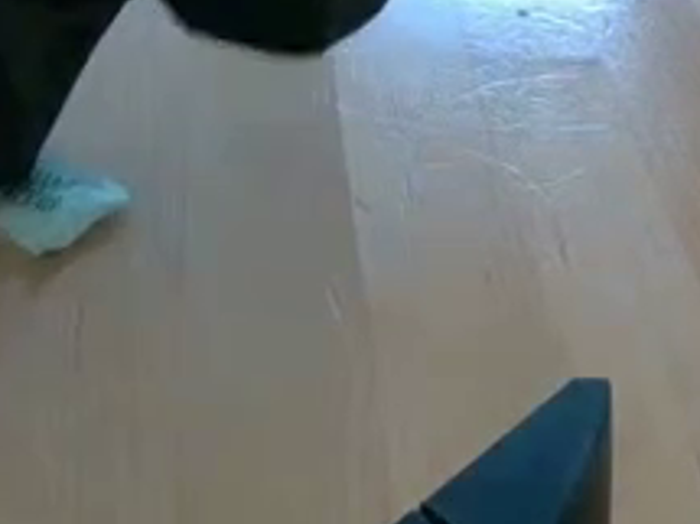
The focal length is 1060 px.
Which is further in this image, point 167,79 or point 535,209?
point 167,79

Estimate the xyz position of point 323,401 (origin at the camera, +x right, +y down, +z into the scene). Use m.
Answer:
(-0.005, 0.034, 0.268)

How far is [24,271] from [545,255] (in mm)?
139

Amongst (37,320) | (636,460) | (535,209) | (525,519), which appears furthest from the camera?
(535,209)

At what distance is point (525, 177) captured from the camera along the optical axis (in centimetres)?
32.5

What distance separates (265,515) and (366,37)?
0.193 metres

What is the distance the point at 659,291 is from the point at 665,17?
0.149 m

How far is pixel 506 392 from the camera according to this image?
26.7cm

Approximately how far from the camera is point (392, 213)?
31.6cm

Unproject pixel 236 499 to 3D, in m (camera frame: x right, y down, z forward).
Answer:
(-0.024, 0.053, 0.250)

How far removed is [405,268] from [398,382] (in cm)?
4.0

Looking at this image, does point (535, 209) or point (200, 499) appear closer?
point (200, 499)

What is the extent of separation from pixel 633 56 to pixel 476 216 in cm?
10.6

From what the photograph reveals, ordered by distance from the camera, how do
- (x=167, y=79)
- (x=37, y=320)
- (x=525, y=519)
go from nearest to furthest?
(x=525, y=519) → (x=37, y=320) → (x=167, y=79)

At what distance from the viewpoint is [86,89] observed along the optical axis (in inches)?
14.24

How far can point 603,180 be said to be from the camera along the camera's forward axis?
12.69 inches

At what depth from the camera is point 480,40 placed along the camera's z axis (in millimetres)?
379

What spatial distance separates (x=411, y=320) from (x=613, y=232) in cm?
6.9

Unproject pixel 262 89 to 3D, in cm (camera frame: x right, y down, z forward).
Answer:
(-2.7, -5.7, 36.1)

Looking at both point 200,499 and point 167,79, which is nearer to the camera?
point 200,499

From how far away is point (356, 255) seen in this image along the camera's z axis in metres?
0.304

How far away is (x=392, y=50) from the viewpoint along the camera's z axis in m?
0.376

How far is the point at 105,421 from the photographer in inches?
10.54
